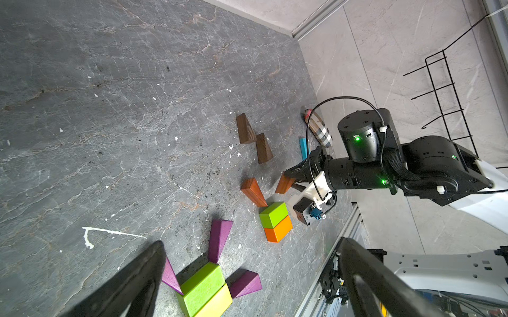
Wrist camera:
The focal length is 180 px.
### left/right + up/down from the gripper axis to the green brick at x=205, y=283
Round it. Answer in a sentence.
Move 0.07 m left and 0.18 m down.

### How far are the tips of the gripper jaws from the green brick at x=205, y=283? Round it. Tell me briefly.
About 0.21 m straight-line.

